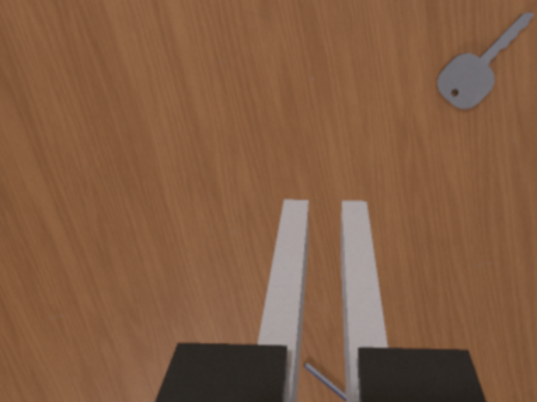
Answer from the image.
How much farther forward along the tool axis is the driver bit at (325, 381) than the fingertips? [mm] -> Something like 115 millimeters.
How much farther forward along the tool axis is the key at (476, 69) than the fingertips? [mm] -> Something like 133 millimeters.
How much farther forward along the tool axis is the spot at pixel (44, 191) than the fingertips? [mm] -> Something like 139 millimeters.
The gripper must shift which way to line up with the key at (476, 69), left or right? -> Right for the key at (476, 69).
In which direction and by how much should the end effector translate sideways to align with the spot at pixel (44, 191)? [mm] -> Maybe 171 millimeters to the left.
